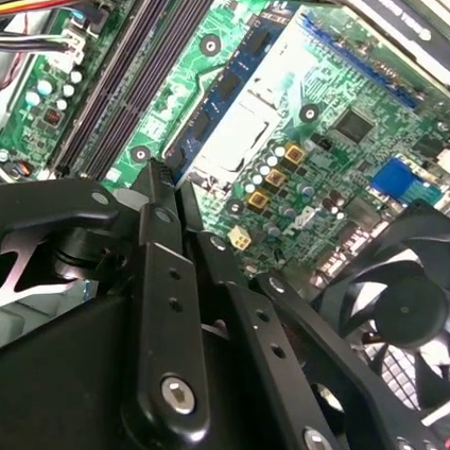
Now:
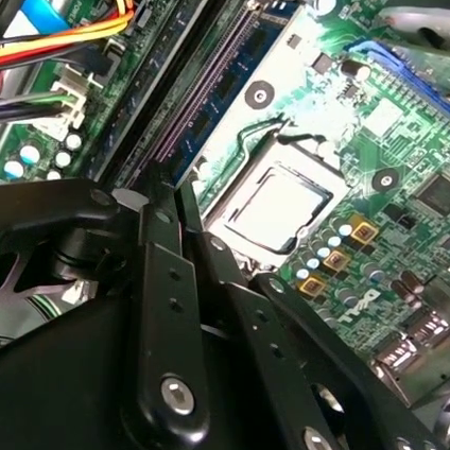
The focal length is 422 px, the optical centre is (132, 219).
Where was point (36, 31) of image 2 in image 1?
out of view
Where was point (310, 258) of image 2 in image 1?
[255, 175]
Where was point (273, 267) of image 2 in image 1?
[228, 184]
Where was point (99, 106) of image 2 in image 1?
[94, 53]
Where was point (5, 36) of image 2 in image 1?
out of view
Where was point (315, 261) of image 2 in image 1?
[259, 177]
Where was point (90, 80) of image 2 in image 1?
[88, 31]
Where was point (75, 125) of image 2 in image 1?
[78, 62]
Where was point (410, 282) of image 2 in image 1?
[336, 199]
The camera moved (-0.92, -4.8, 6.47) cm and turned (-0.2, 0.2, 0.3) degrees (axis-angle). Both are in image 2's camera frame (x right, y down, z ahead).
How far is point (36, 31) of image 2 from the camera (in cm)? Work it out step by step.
Match in image 1: out of view, so can't triangulate
Depth ~ 12.0 cm
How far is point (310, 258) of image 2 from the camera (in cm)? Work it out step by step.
Match in image 1: (255, 175)
Lens distortion: small
Corrected for the turn = (255, 175) rotated by (0.2, -0.2, -0.3) degrees = (253, 173)
Shift in y = 173 - 258 = -85 px
Pixels from centre = 173 - 219 = -46 px
Depth = (focal length * move down - pixels from centre * move ahead) / shift = (422 * (-4.8) - (-46) * 6.47) / (-85) = (-2025.6 - (-297.62)) / (-85) = -1727.98 / (-85) = 20.3 cm
